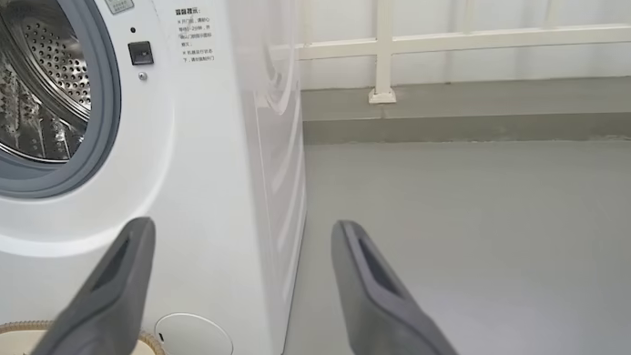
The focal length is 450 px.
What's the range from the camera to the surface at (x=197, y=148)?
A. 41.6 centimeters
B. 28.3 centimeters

A. 41.6 centimeters

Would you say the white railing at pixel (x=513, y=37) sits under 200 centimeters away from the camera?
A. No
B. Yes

B. Yes

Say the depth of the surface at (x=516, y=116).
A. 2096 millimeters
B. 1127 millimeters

B. 1127 millimeters

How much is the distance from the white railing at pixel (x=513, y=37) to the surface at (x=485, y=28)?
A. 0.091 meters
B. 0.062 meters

B. 0.062 meters

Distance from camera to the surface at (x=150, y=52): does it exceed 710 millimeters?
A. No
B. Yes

A. No

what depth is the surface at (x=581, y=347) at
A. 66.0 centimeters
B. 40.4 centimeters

A. 66.0 centimeters

